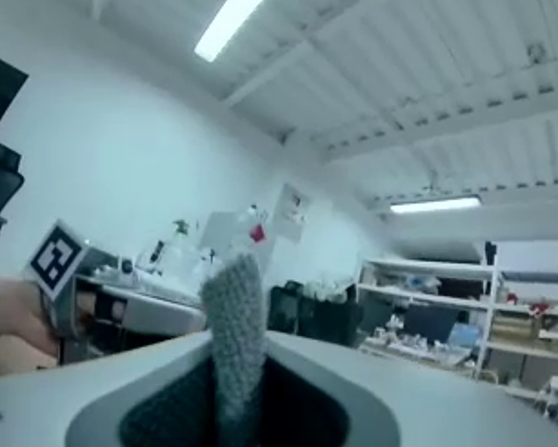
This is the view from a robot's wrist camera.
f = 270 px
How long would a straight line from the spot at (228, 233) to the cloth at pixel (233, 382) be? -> The real-world distance between the spot at (228, 233) and the cloth at pixel (233, 382) is approximately 2.44 m.
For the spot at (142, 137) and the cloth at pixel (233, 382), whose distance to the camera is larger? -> Of the two, the spot at (142, 137) and the cloth at pixel (233, 382), the farther is the spot at (142, 137).
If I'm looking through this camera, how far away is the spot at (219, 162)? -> Judging by eye, the spot at (219, 162) is 2.84 m from the camera.
